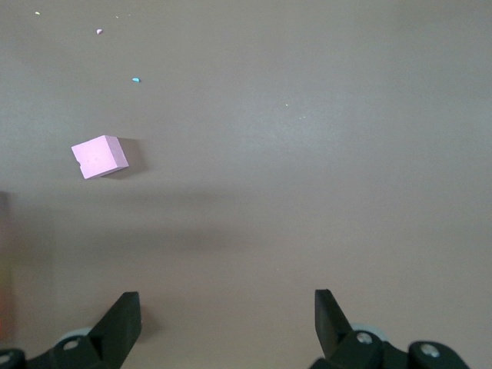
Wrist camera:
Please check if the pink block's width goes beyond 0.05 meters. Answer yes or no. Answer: Yes.
